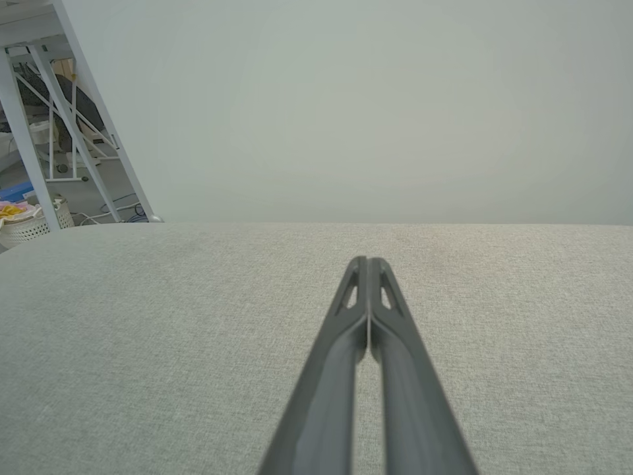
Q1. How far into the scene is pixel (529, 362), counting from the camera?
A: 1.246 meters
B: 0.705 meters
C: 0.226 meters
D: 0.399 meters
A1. C

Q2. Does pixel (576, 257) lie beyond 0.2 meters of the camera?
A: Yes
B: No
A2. A

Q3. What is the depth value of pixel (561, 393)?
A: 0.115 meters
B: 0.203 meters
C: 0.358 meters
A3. B

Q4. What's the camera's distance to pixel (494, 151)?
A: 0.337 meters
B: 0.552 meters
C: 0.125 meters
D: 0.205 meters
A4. B

